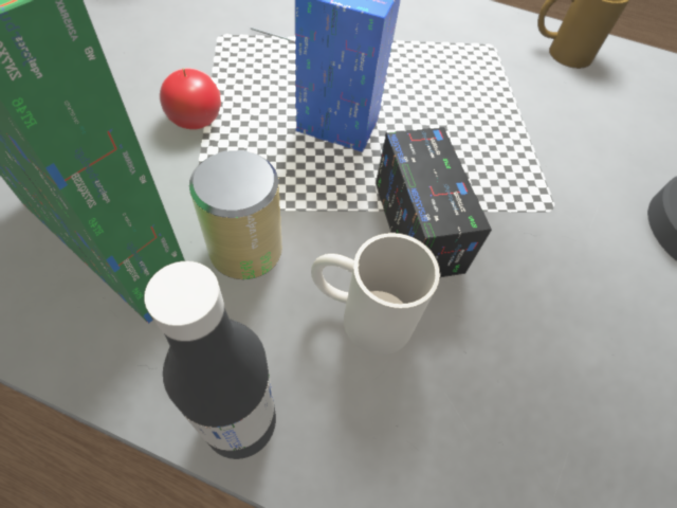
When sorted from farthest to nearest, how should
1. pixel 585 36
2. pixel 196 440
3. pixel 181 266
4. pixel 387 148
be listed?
pixel 585 36 → pixel 387 148 → pixel 196 440 → pixel 181 266

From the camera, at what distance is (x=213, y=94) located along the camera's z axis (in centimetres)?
53.2

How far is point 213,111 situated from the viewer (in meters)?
0.539

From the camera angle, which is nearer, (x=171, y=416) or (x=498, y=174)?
(x=171, y=416)

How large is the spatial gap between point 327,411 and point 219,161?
233mm

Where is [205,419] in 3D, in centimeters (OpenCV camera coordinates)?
(-7.5, 9.3, 26.1)

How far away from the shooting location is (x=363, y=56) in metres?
0.462

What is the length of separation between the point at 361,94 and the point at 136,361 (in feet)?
1.132

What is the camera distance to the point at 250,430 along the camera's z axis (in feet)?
1.019

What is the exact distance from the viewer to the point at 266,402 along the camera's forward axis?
0.997 ft

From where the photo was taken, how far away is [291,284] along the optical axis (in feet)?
1.520

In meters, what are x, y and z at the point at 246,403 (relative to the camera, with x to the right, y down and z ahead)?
(-0.052, 0.085, 0.264)

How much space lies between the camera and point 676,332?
18.32 inches

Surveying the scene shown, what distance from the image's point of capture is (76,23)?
223 millimetres

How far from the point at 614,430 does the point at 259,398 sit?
324mm

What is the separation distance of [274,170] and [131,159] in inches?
5.00

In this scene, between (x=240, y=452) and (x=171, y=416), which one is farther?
(x=171, y=416)
